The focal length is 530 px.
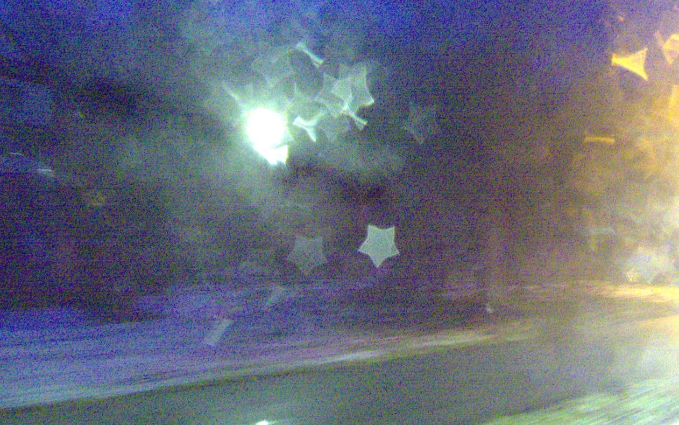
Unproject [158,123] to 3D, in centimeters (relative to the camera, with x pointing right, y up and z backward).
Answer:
(-2314, 1098, -7290)

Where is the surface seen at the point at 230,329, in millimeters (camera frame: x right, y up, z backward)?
(-1883, -1978, -9546)

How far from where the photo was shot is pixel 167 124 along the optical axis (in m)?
71.6

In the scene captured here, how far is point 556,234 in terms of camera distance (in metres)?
19.9

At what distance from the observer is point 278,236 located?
17.6 m

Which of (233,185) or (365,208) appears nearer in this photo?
(365,208)

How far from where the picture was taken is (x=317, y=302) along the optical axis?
44.4 feet

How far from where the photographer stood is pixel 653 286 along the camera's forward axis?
49.6 ft

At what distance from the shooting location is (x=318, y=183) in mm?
20158

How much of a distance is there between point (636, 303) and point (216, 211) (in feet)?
45.1

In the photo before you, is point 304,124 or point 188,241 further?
point 304,124

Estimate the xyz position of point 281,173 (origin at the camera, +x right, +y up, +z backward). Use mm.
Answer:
(-2172, 1449, -20962)

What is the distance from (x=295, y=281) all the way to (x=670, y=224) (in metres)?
18.7

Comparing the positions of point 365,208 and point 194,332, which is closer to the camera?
point 194,332

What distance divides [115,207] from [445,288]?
11329 millimetres

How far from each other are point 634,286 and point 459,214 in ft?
21.1

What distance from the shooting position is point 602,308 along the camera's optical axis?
10.5 meters

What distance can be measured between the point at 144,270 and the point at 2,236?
513 cm

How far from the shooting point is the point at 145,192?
20.5 metres

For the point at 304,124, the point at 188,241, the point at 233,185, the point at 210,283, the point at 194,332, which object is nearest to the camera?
the point at 194,332

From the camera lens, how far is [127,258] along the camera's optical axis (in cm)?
1695

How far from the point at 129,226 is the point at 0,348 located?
9.77m

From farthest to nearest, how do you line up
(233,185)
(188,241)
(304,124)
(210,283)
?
1. (304,124)
2. (233,185)
3. (188,241)
4. (210,283)
